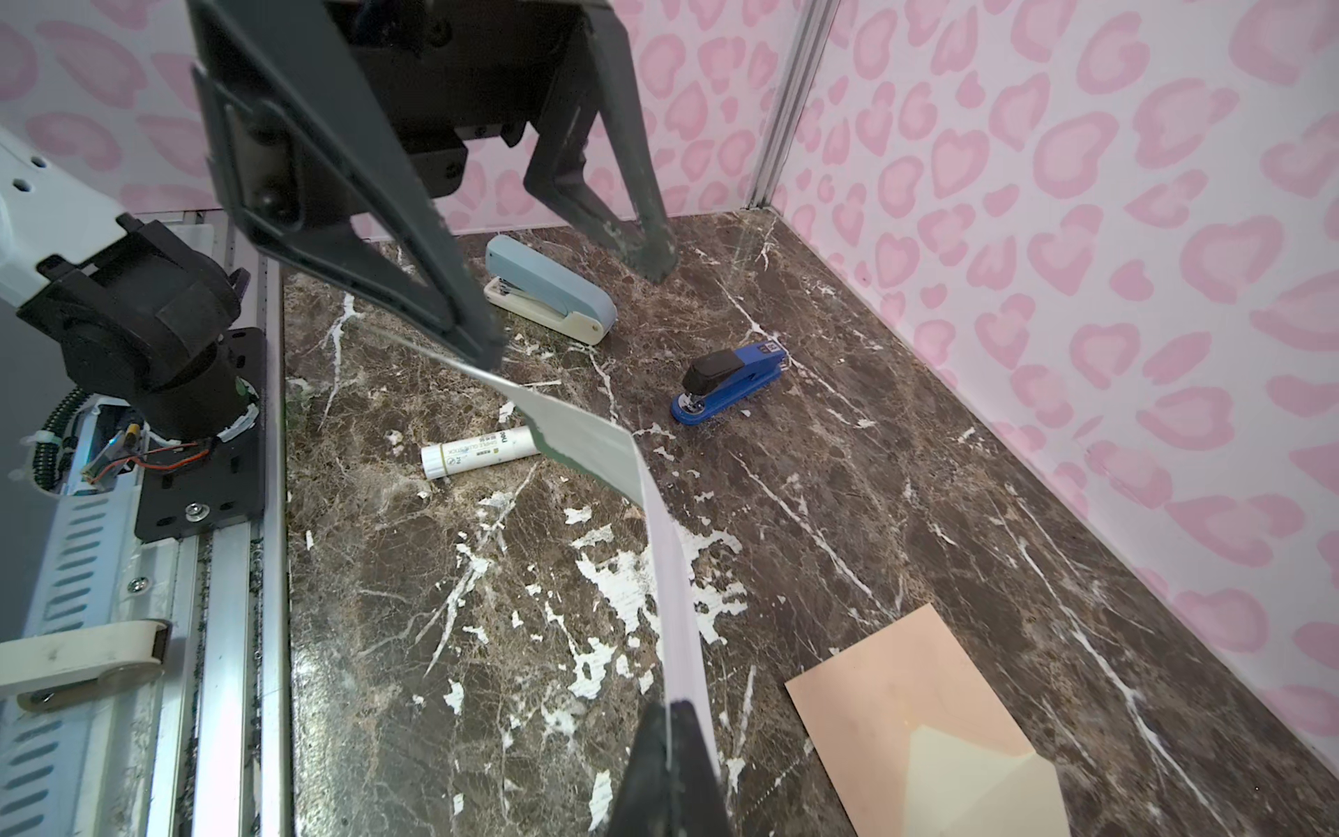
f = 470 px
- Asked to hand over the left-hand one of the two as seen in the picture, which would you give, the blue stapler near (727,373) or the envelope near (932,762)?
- The blue stapler.
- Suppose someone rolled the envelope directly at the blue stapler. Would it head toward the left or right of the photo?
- Left.
